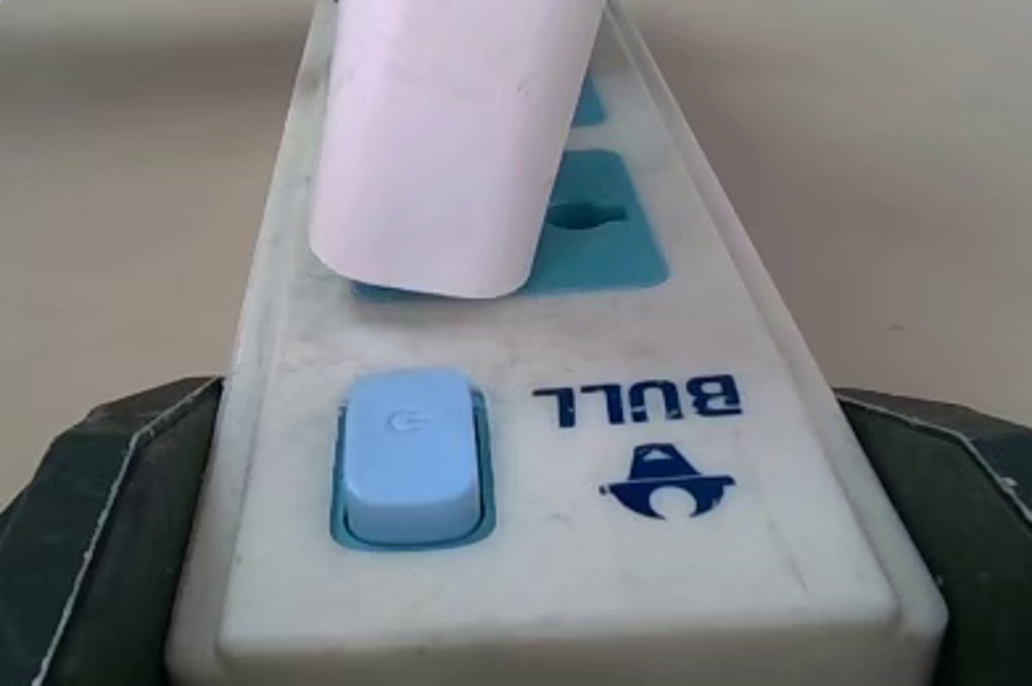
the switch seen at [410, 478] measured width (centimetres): 1
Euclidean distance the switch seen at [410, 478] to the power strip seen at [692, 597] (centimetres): 2
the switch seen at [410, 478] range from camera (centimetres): 8
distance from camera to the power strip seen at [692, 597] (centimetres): 7
